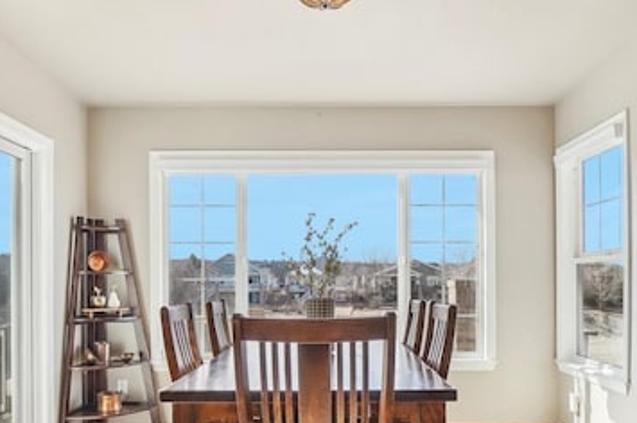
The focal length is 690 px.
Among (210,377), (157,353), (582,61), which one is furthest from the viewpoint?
(157,353)

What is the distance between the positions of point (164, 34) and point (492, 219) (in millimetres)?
2681

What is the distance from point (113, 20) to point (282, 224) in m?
2.11

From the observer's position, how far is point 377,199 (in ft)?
17.0

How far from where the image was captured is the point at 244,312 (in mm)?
5125

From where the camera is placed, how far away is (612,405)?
401cm

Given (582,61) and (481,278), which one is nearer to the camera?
(582,61)

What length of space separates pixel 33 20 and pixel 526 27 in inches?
97.4

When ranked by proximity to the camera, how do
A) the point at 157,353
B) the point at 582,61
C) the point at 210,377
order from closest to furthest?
the point at 210,377 < the point at 582,61 < the point at 157,353

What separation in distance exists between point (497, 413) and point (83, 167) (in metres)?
3.53

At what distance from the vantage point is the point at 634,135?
3851 millimetres

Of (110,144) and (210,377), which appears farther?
(110,144)

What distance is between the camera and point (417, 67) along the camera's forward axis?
4211 millimetres

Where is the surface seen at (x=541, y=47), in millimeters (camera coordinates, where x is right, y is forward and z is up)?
(1241, 3895, 906)

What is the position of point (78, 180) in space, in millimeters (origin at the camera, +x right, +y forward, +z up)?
(-1695, 4926, 212)

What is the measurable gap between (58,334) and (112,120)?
1.65 metres

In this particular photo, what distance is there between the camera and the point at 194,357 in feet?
10.7

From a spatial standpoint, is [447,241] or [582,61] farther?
[447,241]

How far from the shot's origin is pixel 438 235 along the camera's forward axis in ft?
16.9

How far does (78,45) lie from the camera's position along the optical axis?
3880mm

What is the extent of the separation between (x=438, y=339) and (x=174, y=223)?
8.81ft

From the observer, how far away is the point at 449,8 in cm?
331

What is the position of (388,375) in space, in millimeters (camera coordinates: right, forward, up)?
(216, 2064, -506)
